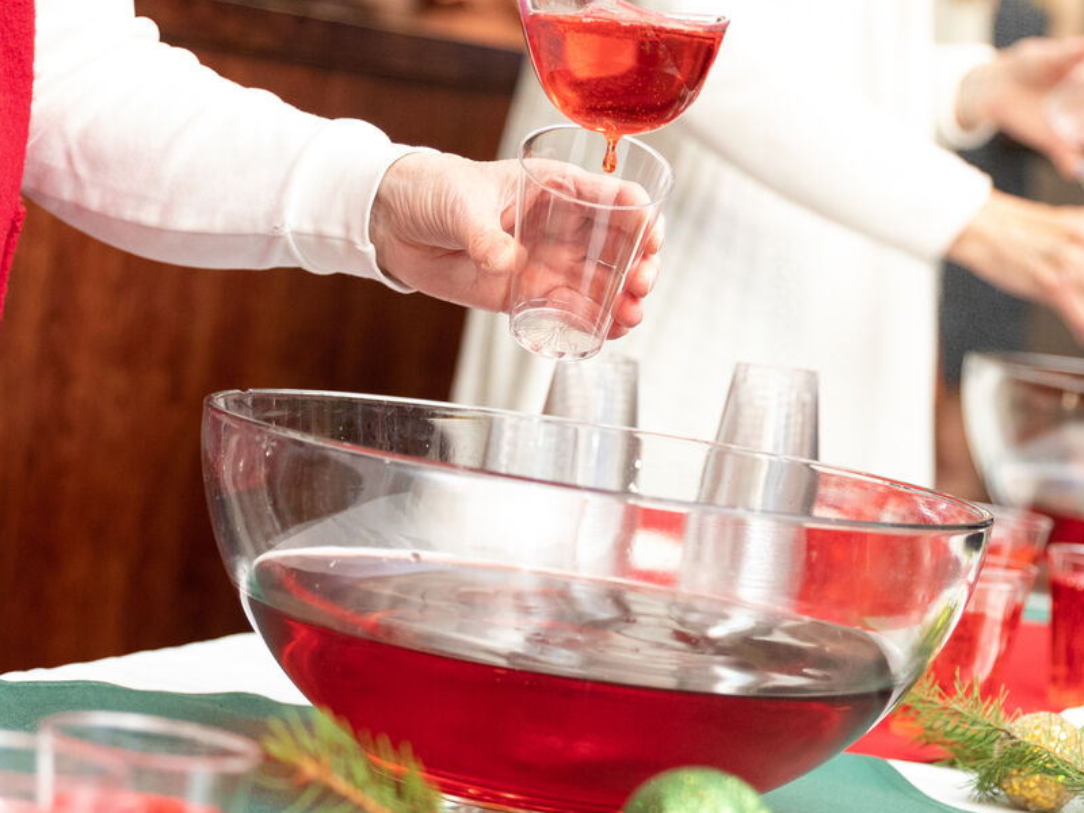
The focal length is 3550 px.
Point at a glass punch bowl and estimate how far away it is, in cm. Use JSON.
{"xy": [577, 594], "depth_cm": 138.5}
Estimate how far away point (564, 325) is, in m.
1.448
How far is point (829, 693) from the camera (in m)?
1.355
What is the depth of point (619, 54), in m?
1.411
